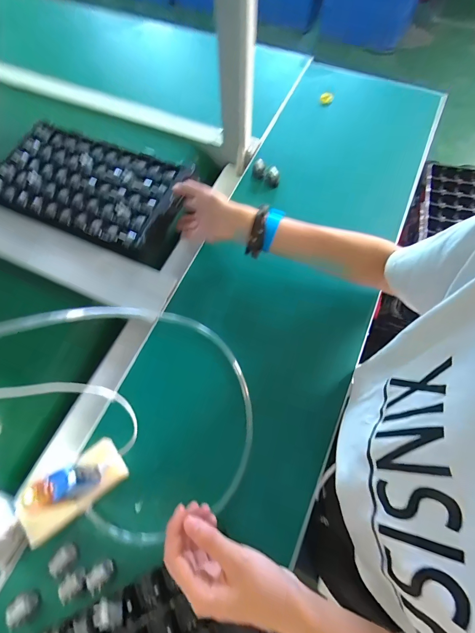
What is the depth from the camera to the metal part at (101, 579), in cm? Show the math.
Opposite edges: (112, 561), (87, 590)
Actual size across the line of sight ≈ 4.3 cm
Size in the image = √((112 - 87)² + (590 - 561)²) = 38 px
Focal length ≈ 320 px
Distance = focal length × actual size / size in the image = 320 × 4.3 / 38 = 36.2 cm
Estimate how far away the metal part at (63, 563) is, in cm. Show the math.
Opposite edges: (75, 545), (50, 575)
Actual size across the line of sight ≈ 4.5 cm
Size in the image = √((75 - 50)² + (575 - 545)²) = 39 px
Distance = focal length × actual size / size in the image = 320 × 4.5 / 39 = 36.9 cm
